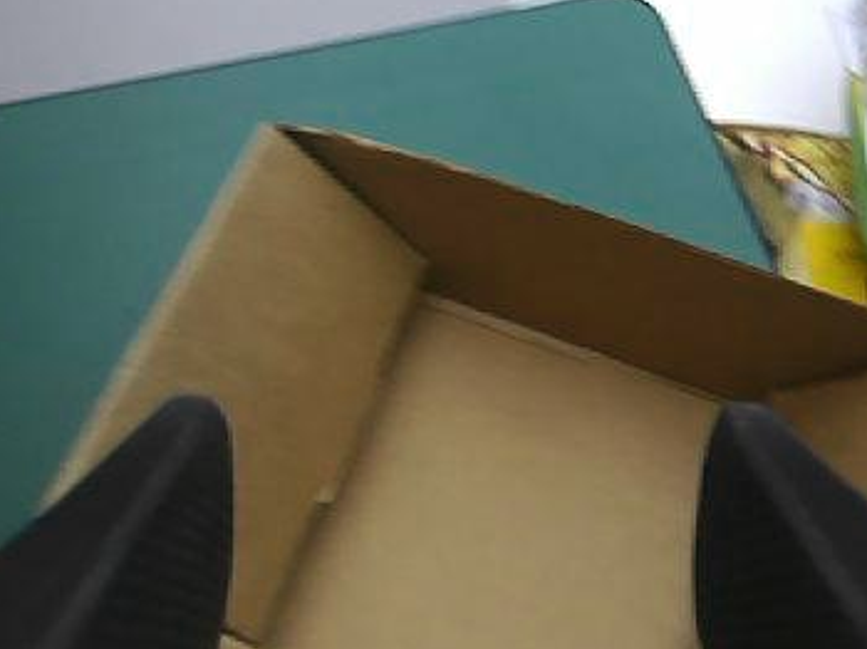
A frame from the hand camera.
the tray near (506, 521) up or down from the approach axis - Down.
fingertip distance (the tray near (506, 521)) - 42.7cm.
